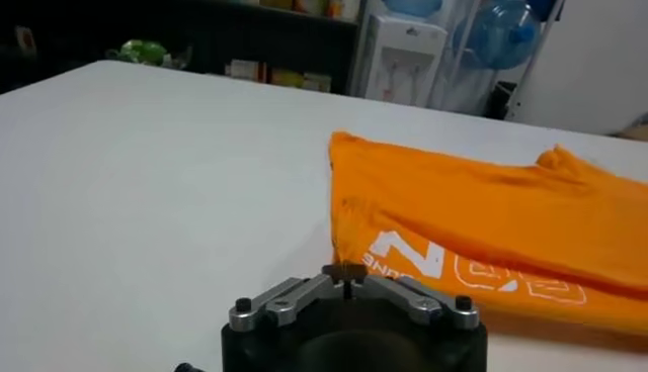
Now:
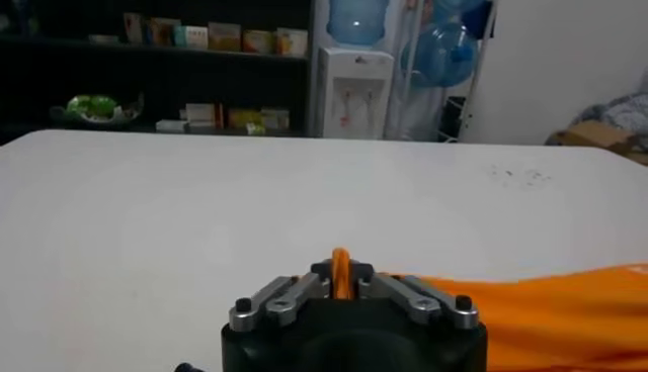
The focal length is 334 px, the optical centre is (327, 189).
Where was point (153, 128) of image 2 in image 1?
hidden
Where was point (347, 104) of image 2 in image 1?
[392, 76]
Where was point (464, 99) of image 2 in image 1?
[515, 85]
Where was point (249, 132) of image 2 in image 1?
hidden
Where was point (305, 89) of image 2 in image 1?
[350, 57]
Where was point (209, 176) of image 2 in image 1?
[258, 118]
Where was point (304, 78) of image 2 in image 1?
[351, 45]
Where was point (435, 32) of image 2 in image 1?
[496, 9]
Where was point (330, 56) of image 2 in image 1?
[382, 23]
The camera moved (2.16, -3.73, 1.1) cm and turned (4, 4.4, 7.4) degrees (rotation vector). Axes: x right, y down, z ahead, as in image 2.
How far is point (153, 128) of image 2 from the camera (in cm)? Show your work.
In image 1: hidden, so can't triangulate
Depth by eye ~ 162.7 cm
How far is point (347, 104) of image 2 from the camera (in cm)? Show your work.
In image 1: (392, 76)
Lens distortion: small
Corrected for the turn = (392, 76) rotated by (-4, -4.4, -7.4) degrees = (352, 97)
Parallax in y = 97 - 104 = -7 px, too small to triangulate
Depth by eye ~ 155.4 cm
